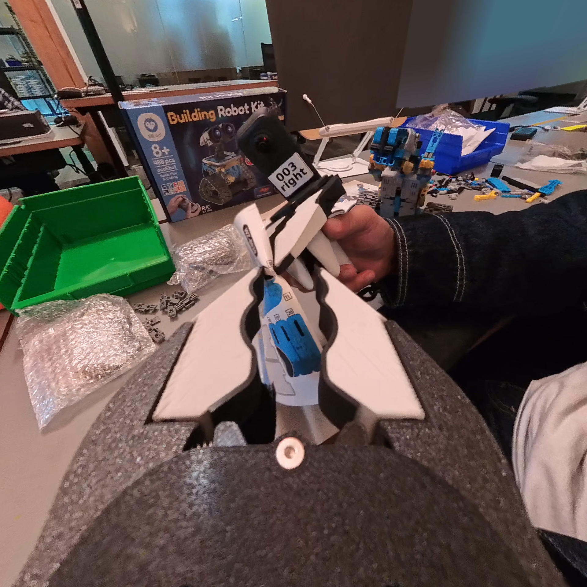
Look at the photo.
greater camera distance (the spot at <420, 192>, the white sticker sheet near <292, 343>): the spot at <420, 192>
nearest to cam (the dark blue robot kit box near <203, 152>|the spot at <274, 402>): the spot at <274, 402>
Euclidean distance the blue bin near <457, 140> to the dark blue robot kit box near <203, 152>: 65 cm
